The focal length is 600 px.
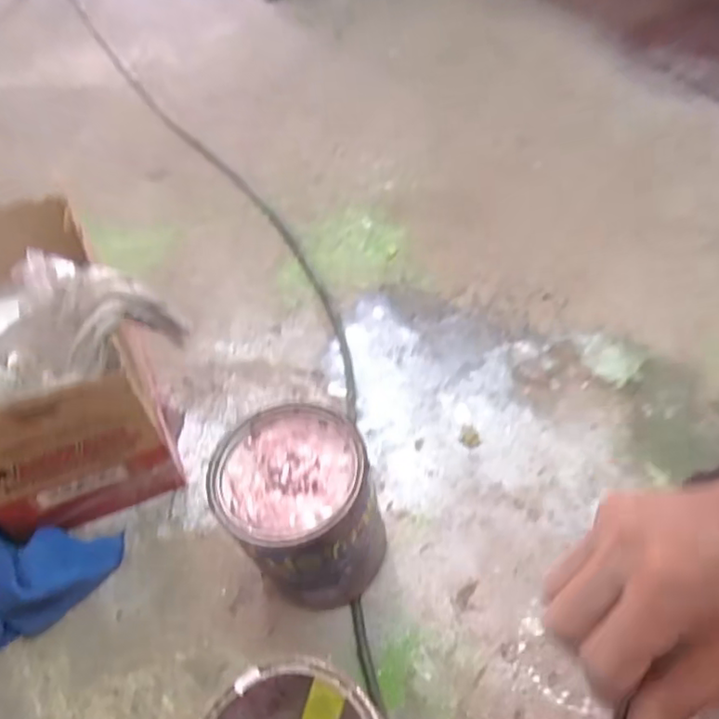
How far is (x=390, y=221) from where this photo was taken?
111.4 centimetres

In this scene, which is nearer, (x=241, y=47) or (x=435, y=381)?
(x=435, y=381)

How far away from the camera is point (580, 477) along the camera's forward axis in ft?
2.61

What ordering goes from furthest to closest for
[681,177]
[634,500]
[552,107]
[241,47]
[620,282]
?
[241,47]
[552,107]
[681,177]
[620,282]
[634,500]

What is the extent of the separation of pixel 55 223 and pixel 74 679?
0.54 meters

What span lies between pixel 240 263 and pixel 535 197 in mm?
553

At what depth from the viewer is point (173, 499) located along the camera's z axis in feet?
2.61

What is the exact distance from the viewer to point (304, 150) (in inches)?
49.37

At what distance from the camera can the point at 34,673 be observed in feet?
2.18

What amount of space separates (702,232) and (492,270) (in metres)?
0.38

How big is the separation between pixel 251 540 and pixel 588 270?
29.25 inches

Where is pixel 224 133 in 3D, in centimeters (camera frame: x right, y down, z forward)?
(-28.5, -47.4, 131.2)

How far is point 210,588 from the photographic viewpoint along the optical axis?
71.8cm

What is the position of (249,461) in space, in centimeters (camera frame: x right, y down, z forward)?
(-11.4, 10.6, 61.6)

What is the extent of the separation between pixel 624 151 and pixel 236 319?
0.81 m

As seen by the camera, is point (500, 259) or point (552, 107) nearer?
point (500, 259)

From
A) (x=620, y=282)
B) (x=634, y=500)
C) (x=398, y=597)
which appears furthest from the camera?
(x=620, y=282)

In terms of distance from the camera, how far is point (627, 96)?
128.4cm

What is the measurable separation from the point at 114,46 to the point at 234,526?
1.51 metres

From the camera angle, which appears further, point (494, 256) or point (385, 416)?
point (494, 256)

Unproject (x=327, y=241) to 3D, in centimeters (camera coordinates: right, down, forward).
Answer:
(-5.7, -21.1, 110.2)

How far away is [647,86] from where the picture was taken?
1.32 m

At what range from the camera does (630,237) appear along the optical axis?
105.8 cm
